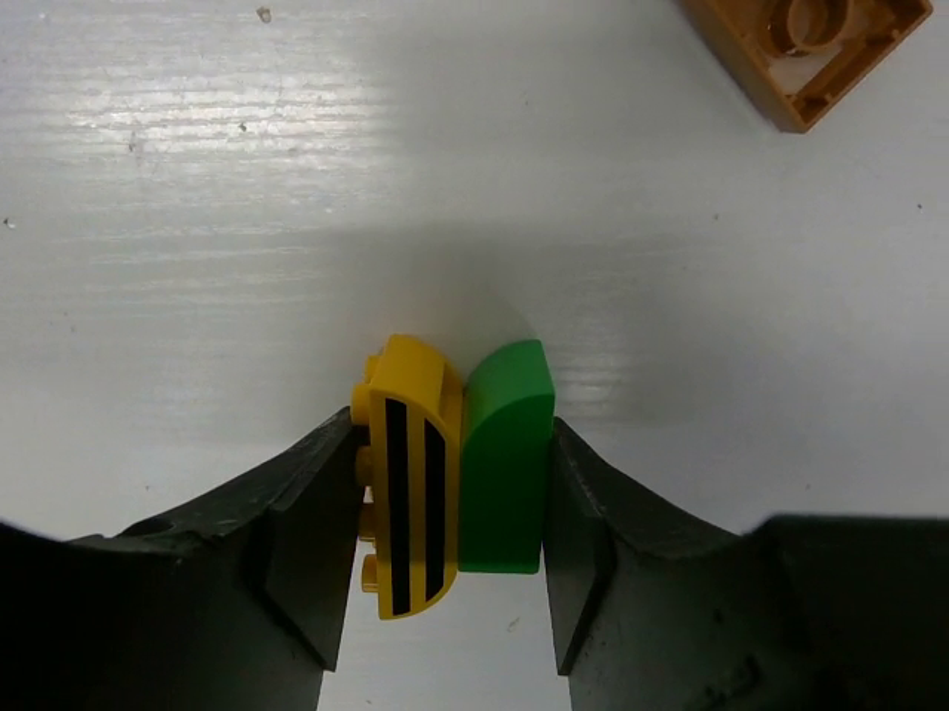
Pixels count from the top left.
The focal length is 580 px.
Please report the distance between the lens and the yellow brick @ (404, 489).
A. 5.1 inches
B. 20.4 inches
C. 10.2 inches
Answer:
A
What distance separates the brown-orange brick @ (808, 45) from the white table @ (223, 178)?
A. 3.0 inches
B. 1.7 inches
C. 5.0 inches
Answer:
C
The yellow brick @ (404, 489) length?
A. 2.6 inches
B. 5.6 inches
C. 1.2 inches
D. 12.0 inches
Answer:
A
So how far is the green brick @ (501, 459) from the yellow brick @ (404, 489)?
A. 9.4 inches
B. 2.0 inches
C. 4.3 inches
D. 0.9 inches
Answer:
D
